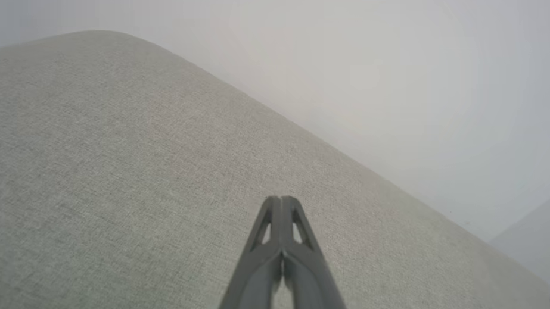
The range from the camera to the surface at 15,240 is 16.6 cm.
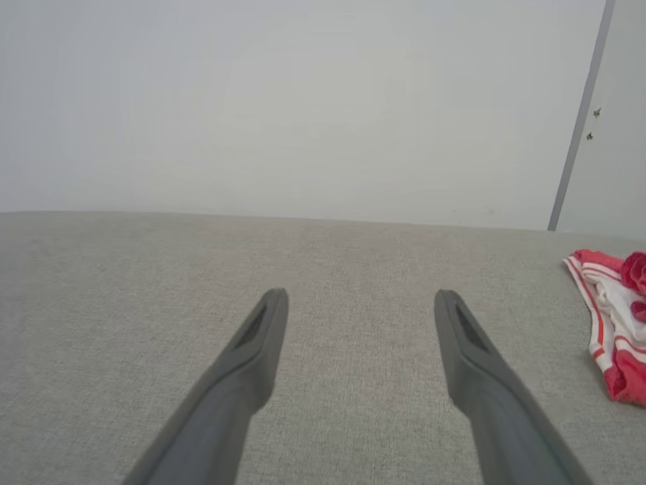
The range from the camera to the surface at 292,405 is 23.0 cm.
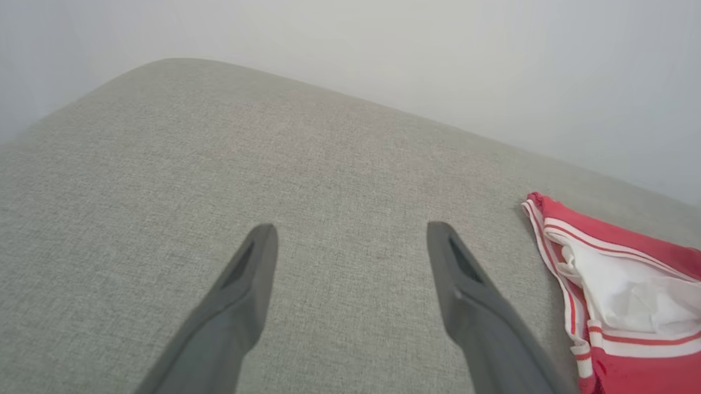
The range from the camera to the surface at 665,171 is 74.1 cm.
